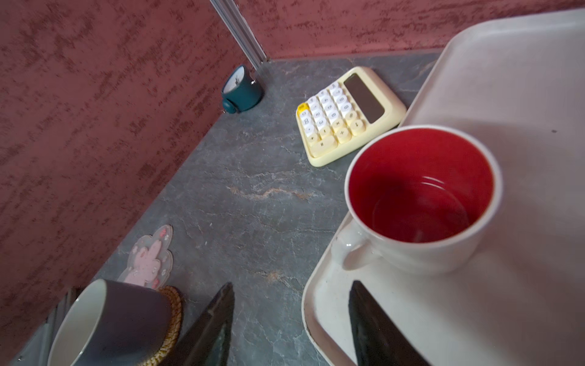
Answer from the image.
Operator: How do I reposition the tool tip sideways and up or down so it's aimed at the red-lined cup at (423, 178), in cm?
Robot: Right by 12.3 cm / up by 0.4 cm
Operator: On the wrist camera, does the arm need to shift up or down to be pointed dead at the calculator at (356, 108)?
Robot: Up
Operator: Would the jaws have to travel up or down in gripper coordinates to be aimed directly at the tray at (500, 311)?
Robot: Down
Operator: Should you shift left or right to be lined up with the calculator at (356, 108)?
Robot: Right
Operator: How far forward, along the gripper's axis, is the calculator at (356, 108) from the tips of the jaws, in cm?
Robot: 22.2 cm
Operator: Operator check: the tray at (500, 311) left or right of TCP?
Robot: Right
